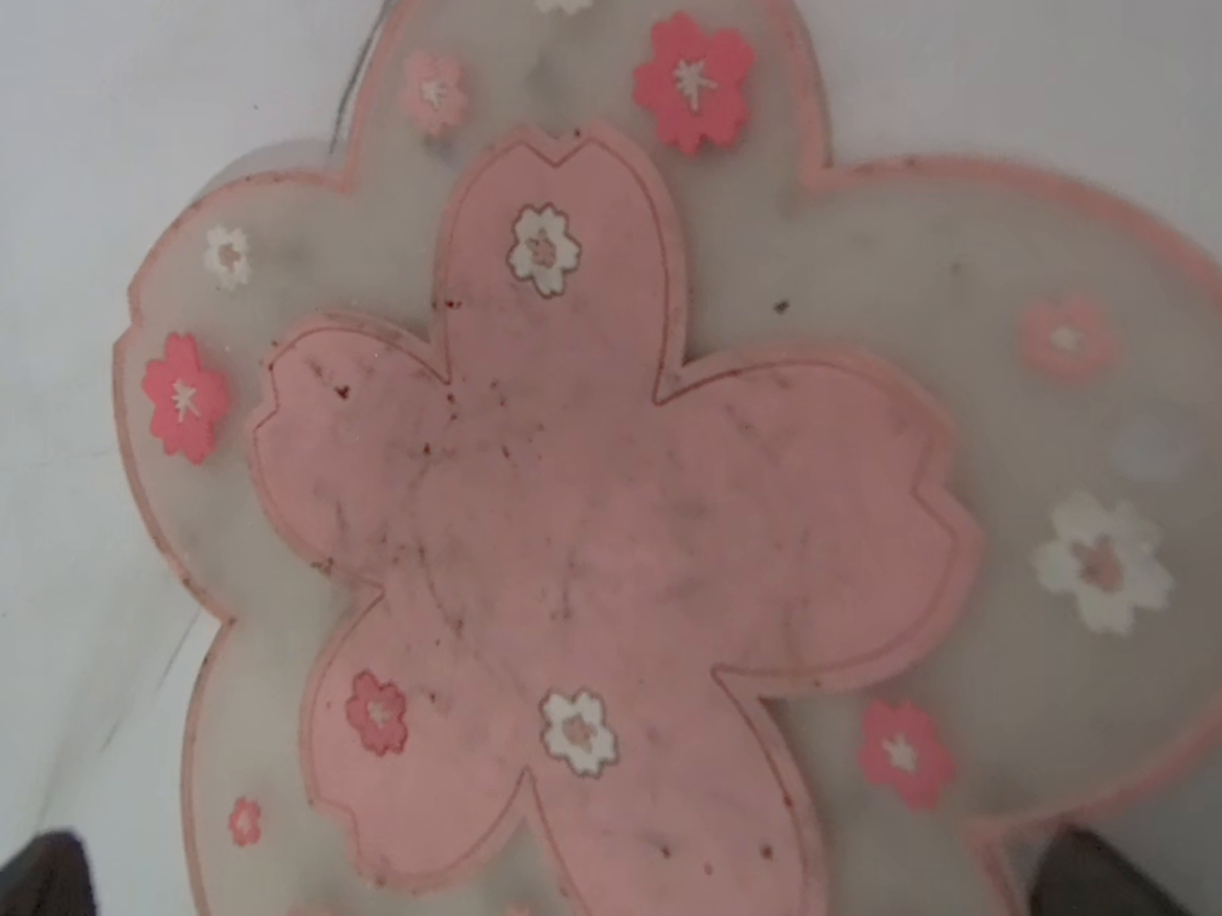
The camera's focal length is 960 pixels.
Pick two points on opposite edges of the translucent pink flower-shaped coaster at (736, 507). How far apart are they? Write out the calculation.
True span ~ 14.9 cm
Edges: (132, 295), (1130, 792)
Span in the image = sqrt((1130 - 132)**2 + (792 - 295)**2) = 1115 px
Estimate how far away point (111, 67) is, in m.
0.16
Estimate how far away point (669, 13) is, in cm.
11.4
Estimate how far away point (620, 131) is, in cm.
11.6
